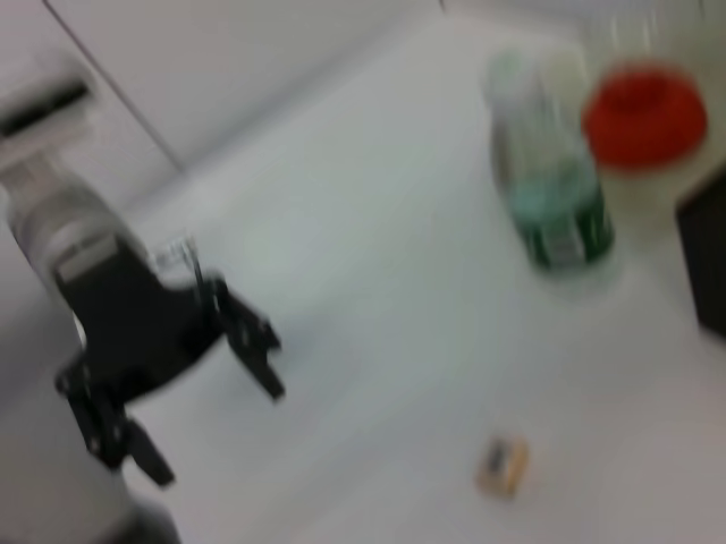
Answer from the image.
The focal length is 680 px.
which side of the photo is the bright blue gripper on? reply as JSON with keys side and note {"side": "left", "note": "the gripper is black and silver-grey, not bright blue"}
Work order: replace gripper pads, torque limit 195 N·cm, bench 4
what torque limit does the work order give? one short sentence The work order gives a torque limit of 195 N·cm.
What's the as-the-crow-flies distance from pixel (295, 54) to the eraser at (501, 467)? Approximately 63.0cm
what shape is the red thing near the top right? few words rounded, dome-like
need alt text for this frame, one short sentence A blurry view of a robot gripper over a white surface with a few objects on it.
